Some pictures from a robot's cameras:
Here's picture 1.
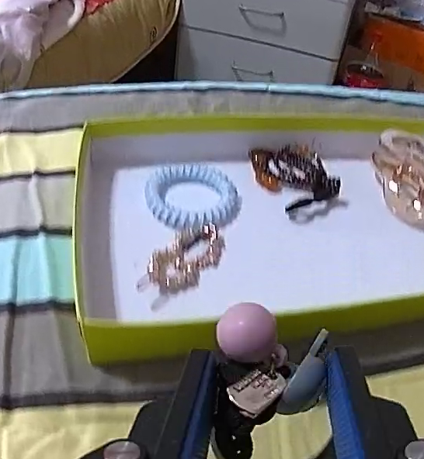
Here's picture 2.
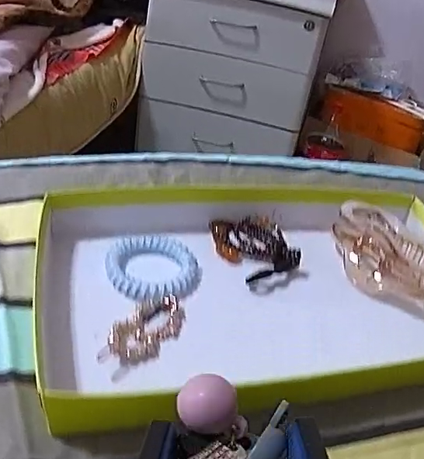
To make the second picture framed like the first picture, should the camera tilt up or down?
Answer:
down
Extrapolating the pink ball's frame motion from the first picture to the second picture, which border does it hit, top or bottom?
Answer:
bottom
